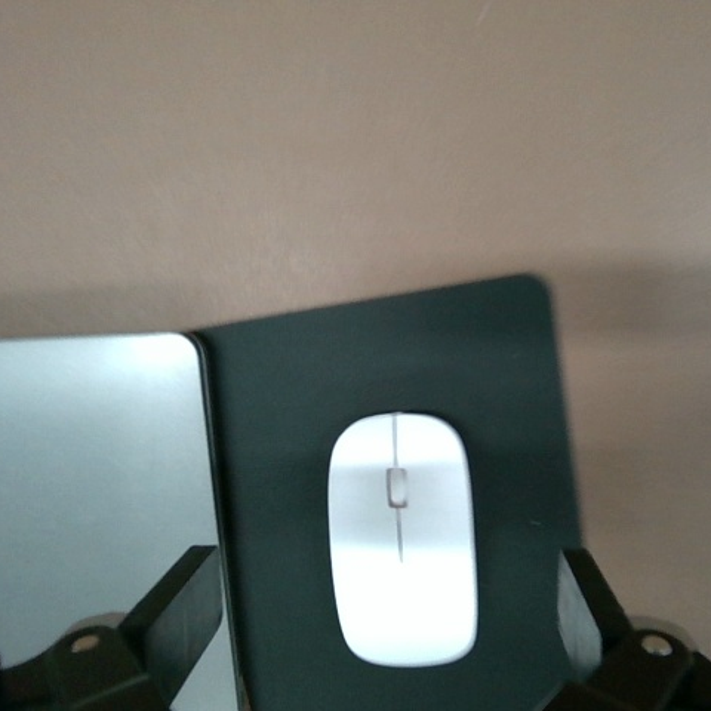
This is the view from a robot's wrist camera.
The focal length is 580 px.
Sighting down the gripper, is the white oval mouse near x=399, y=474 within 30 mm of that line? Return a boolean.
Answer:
true
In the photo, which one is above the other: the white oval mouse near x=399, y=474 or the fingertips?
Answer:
the white oval mouse near x=399, y=474
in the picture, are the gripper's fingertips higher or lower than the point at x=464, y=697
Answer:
higher
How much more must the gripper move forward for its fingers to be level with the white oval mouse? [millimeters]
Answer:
68
